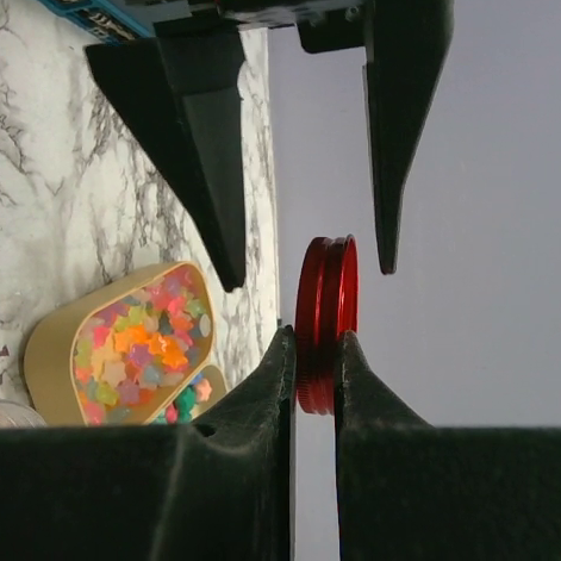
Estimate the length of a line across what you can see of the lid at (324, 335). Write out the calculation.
Real size ≈ 5.5 cm
Edge pixels: (320, 414), (331, 239)
Apparent size = √((331 − 320)² + (414 − 239)²) = 175 px
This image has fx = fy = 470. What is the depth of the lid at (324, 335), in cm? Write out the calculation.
Distance = focal length × real size ÷ apparent size = 470 × 5.5 ÷ 175 = 14.8 cm
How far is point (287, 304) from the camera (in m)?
0.80
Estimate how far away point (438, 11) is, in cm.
11.7
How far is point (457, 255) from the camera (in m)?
0.74
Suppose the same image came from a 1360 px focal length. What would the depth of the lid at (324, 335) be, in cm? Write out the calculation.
Distance = focal length × real size ÷ apparent size = 1360 × 5.5 ÷ 175 = 42.7 cm
